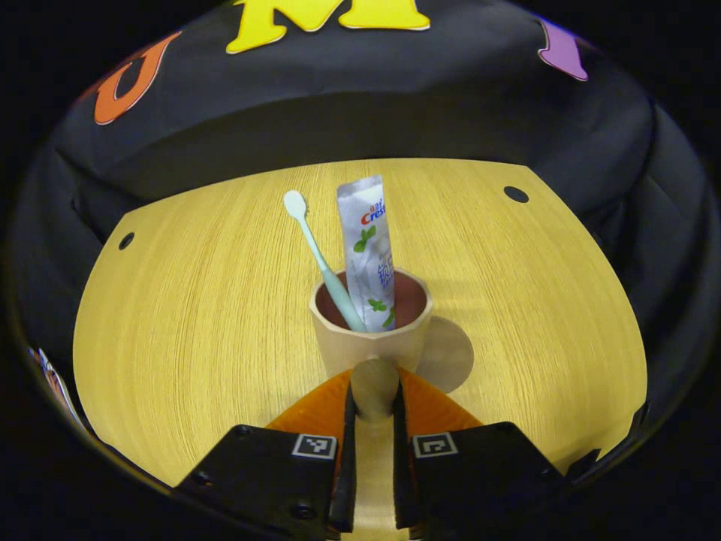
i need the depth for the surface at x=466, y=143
39.5 centimetres
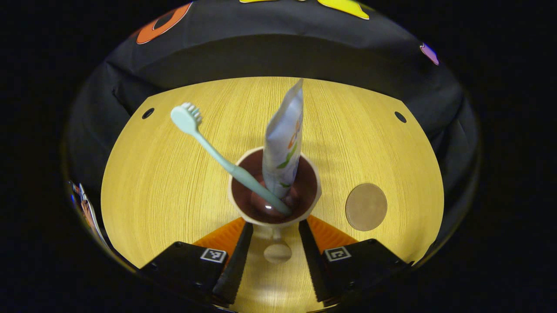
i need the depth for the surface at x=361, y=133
26.6 centimetres
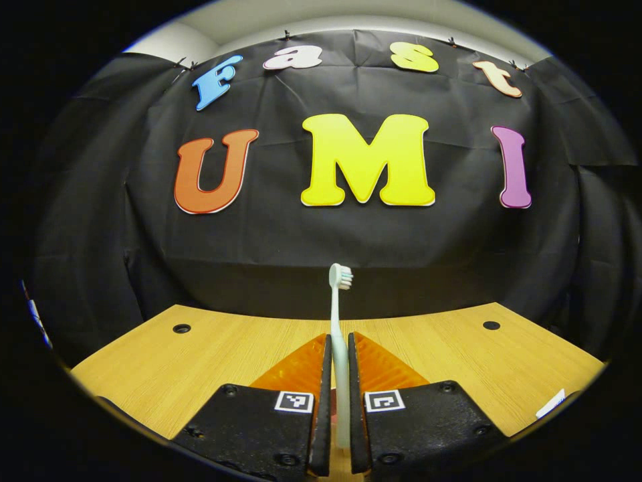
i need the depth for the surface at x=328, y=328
50.0 centimetres
